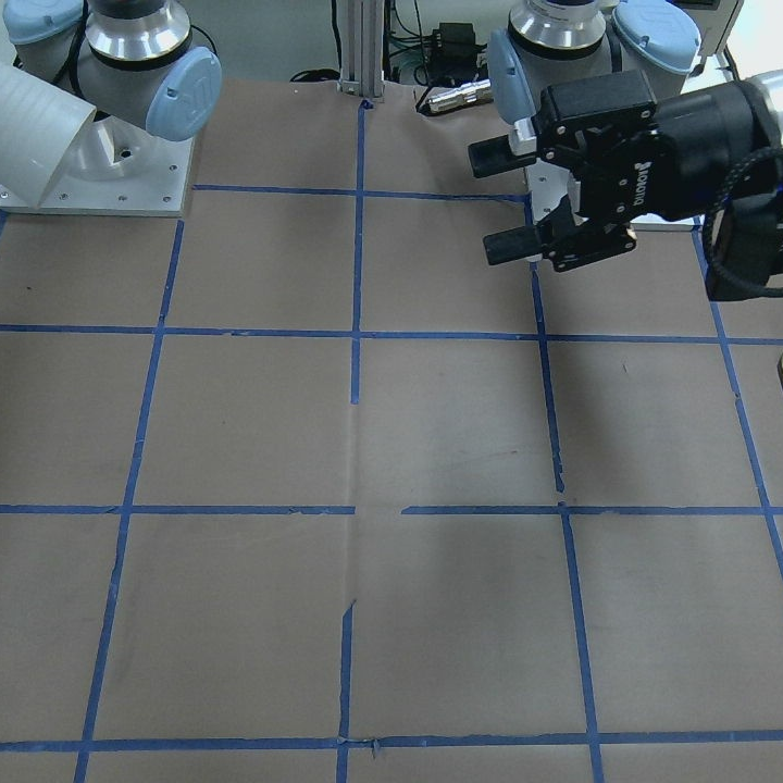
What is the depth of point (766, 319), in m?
1.013
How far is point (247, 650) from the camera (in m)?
0.770
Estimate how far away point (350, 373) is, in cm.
94.0
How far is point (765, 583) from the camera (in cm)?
82.9
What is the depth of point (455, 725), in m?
0.744
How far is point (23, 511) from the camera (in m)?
0.832
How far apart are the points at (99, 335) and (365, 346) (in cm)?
33.3
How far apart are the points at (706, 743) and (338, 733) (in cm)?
36.1
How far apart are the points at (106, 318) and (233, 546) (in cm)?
35.3
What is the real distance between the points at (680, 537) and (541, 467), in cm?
17.4
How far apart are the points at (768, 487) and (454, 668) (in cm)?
42.7
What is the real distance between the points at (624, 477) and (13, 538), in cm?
68.9
